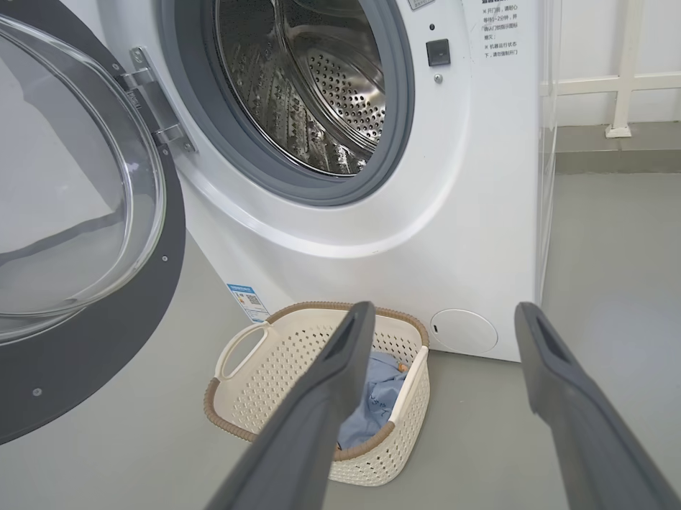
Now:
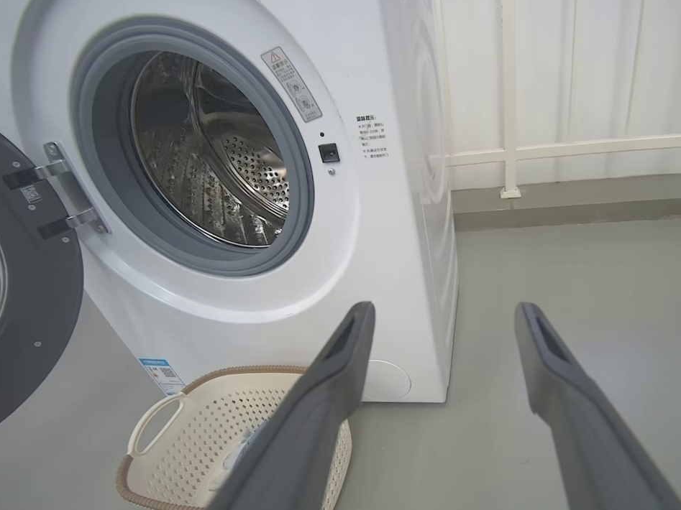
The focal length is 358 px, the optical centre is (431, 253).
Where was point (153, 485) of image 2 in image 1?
[238, 409]
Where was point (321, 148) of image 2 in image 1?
[429, 46]
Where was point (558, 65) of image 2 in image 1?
out of view
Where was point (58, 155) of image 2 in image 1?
[144, 63]
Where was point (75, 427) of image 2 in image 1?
[172, 341]
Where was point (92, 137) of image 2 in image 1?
[174, 41]
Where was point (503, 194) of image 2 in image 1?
[609, 132]
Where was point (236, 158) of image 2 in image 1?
[321, 79]
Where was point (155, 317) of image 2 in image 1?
[242, 243]
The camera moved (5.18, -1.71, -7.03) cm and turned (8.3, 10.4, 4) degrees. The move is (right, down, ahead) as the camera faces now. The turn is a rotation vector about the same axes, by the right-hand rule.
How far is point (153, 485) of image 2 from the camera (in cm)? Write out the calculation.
In image 1: (238, 409)
Lens distortion: too large to triangulate
Estimated depth ≈ 47.3 cm
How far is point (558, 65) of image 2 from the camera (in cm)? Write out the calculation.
In image 1: out of view, so can't triangulate
Estimated depth ≈ 105.9 cm
